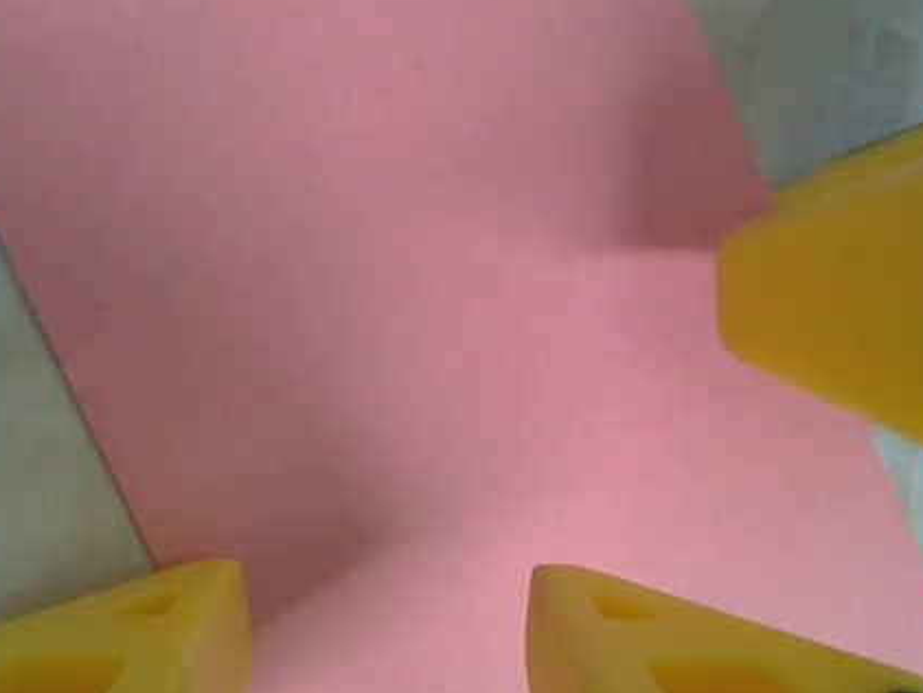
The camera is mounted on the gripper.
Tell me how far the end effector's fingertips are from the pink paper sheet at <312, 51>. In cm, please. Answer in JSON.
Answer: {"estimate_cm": 6.0}
